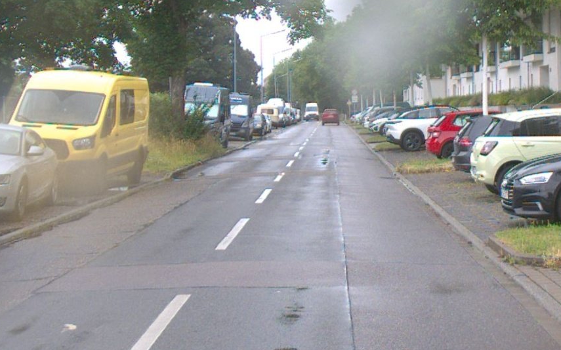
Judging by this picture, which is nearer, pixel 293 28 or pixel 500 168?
pixel 500 168

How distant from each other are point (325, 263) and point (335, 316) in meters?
3.10

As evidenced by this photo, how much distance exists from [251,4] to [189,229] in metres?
23.7

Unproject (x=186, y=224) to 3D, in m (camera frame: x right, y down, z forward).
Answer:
(-1.36, 0.68, 15.59)

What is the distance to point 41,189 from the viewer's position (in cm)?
1770

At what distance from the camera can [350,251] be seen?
12.1 meters

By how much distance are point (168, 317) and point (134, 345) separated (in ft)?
3.44

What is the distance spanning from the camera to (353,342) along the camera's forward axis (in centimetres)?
722

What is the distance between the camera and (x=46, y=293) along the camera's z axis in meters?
9.80

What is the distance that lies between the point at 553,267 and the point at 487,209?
6922mm

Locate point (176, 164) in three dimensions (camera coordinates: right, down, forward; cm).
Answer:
(-309, -31, 3211)

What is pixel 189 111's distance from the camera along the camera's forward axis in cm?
3953

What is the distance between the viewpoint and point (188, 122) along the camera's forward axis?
126ft

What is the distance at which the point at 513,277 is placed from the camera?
10.3 metres

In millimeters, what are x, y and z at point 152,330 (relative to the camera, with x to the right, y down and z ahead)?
(-912, 1064, 7787)

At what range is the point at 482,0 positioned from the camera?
27.8 meters

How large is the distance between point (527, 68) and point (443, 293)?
194ft

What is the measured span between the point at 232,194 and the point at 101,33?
33.0 meters

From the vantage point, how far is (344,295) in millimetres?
8930
